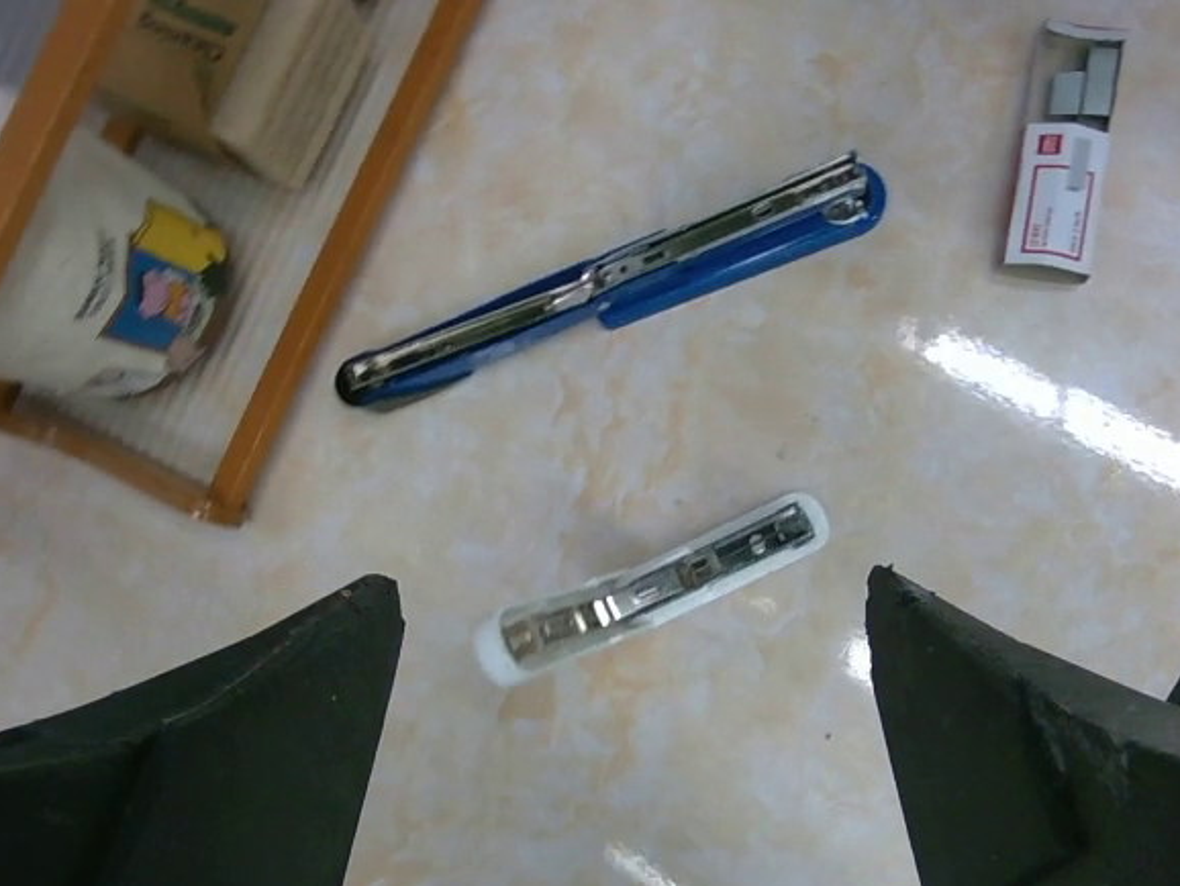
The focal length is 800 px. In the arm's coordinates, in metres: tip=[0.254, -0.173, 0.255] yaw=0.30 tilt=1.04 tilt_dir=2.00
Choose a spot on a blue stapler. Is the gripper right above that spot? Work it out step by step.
Blue stapler: at (827, 205)
Where the gripper would land: (738, 609)
Error right in the picture ≈ 0.048 m
Error up in the picture ≈ 0.191 m
Picture right, in the arm's axes = (cos(yaw), sin(yaw)) = (cos(0.30), sin(0.30)) = (0.955, 0.296)
Picture up, in the arm's axes = (-sin(yaw), cos(yaw)) = (-0.296, 0.955)
Move = error right · picture right + error up · picture up = 0.048 · (0.955, 0.296) + 0.191 · (-0.296, 0.955) = (-0.011, 0.197) m
Target = tip + move = (0.254, -0.173) + (-0.011, 0.197) = (0.243, 0.024) m
Distance to move = √((-0.011)² + 0.197²) = 0.197 m
Lined up (within 0.02 m)? 0.197 ≥ 0.02, so no
